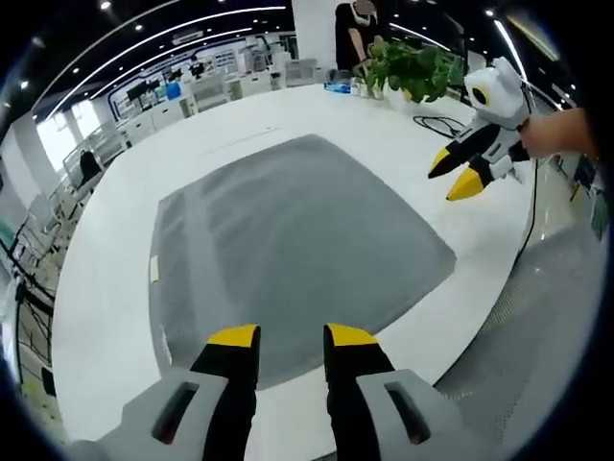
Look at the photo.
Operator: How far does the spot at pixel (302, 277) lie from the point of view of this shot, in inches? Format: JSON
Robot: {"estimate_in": 8}
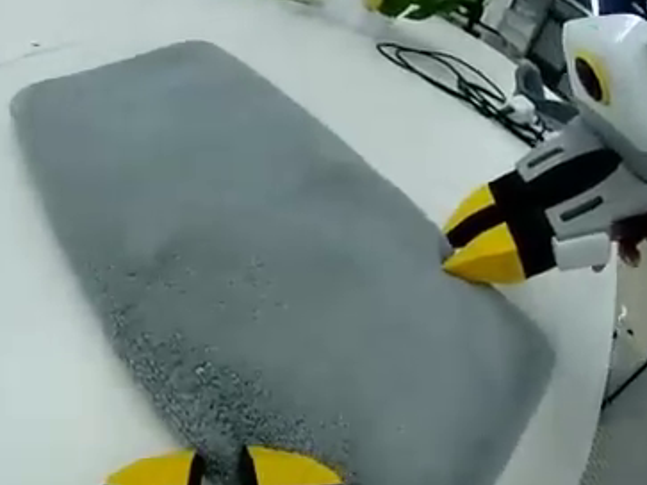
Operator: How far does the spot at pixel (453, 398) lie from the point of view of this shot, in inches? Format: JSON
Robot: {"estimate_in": 6}
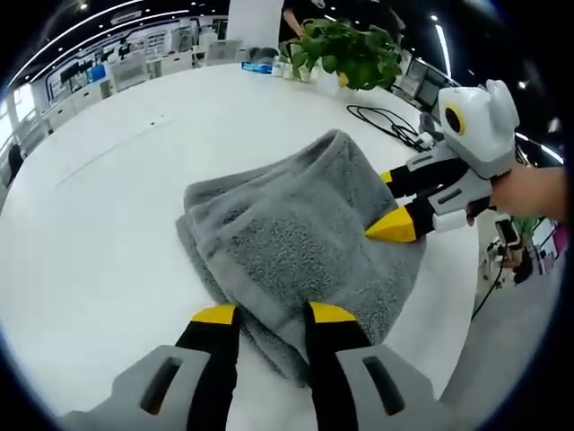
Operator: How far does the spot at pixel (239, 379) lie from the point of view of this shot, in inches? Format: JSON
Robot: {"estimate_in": 4}
